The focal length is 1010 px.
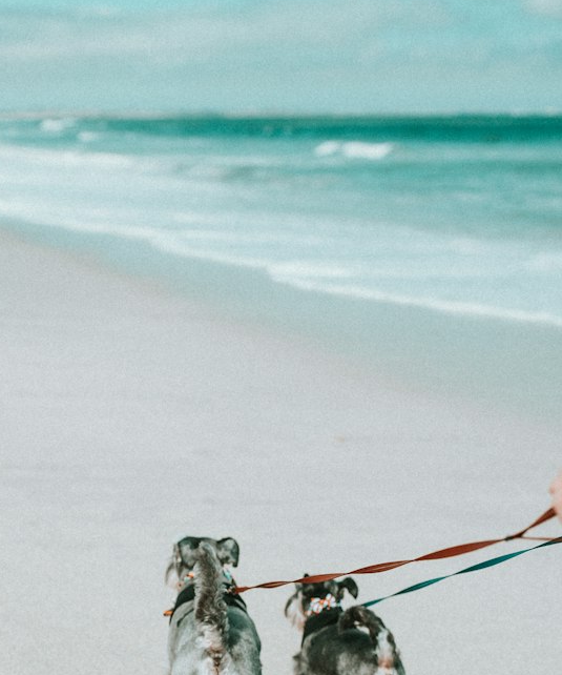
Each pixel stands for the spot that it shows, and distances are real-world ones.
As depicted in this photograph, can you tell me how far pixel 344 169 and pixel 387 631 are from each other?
123 feet

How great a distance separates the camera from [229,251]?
16252 millimetres

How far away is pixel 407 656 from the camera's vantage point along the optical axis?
4.33 meters

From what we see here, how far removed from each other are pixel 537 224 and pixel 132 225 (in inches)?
317

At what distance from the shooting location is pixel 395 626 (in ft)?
15.1

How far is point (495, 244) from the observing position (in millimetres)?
17668

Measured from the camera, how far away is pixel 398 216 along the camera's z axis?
2241cm

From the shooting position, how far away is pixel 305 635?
386 cm

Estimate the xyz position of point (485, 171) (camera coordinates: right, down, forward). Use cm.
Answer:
(750, -600, 3822)

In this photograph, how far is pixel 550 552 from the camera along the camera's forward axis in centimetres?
550

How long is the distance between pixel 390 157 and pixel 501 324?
137ft

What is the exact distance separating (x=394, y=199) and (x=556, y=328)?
53.2ft

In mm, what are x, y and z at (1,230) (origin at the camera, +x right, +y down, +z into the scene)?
(-4775, -1805, 17369)

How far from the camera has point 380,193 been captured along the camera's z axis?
28.2 m

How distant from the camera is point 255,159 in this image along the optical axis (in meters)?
46.4

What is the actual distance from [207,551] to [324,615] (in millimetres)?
666

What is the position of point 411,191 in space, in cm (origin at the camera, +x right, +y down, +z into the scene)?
(369, -408, 2942)
